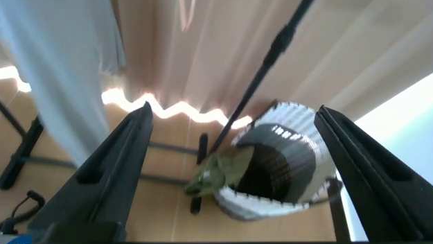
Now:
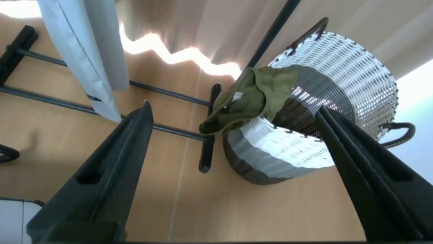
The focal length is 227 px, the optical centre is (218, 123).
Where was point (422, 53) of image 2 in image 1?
[373, 102]
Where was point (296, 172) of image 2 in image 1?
[265, 217]
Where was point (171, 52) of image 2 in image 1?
[164, 108]
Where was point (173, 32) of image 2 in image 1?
[164, 93]
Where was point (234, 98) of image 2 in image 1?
[204, 175]
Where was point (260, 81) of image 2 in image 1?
[221, 165]
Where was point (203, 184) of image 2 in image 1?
[193, 224]
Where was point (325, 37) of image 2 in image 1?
[282, 105]
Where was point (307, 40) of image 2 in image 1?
[265, 114]
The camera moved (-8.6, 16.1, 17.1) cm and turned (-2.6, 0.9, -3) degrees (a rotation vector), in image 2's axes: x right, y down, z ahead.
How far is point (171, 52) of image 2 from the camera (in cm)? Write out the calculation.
In image 1: (164, 108)
Lens distortion: small
Corrected for the turn = (164, 108) rotated by (2.6, -0.9, 3) degrees = (161, 95)
Disparity in y = 95 - 52 = 43 px
Pixels from centre = 95 - 123 = -28 px
Depth = (focal length · move down - pixels from centre · move ahead) / disparity = (227 · 16.1 - (-28) · 17.1) / 43 = (3654.7 - (-478.8)) / 43 = 4133.5 / 43 = 96.1 cm
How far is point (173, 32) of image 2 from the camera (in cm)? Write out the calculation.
In image 1: (164, 93)
Lens distortion: small
Corrected for the turn = (164, 93) rotated by (2.6, -0.9, 3) degrees = (162, 79)
Disparity in y = 79 - 32 = 47 px
Pixels from centre = 79 - 123 = -44 px
Depth = (focal length · move down - pixels from centre · move ahead) / disparity = (227 · 16.1 - (-44) · 17.1) / 47 = (3654.7 - (-752.4)) / 47 = 4407.1 / 47 = 93.8 cm
